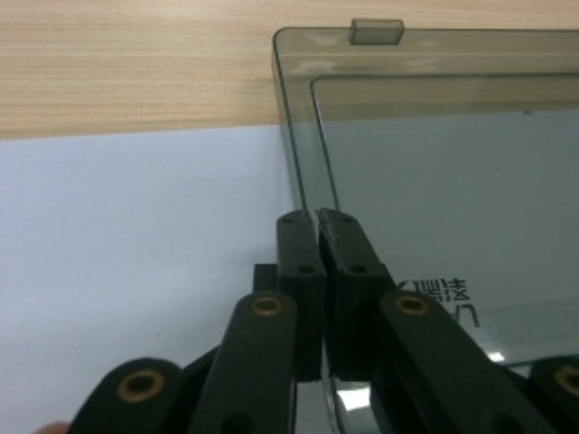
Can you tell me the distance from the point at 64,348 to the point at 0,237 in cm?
3.9

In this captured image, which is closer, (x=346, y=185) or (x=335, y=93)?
(x=346, y=185)

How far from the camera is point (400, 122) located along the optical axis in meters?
0.154

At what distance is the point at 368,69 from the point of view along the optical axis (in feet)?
0.539

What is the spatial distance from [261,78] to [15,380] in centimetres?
13.6

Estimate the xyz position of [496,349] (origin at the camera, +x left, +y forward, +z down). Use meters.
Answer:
(-0.064, 0.122, 0.041)

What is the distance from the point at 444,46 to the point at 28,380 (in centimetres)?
18.8

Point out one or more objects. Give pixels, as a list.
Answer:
- clear lid [478, 163]

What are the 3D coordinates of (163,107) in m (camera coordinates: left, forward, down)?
(0.050, 0.156, -0.044)

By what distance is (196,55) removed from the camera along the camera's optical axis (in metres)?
0.164

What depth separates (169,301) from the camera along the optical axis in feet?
0.390

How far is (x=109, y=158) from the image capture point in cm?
12.6

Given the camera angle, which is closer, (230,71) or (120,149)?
(120,149)

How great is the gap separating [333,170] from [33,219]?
97mm

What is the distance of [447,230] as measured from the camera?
13.5cm

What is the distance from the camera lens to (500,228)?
13.9 cm

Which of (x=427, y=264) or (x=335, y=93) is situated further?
(x=335, y=93)

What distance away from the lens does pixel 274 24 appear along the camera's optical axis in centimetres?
17.4
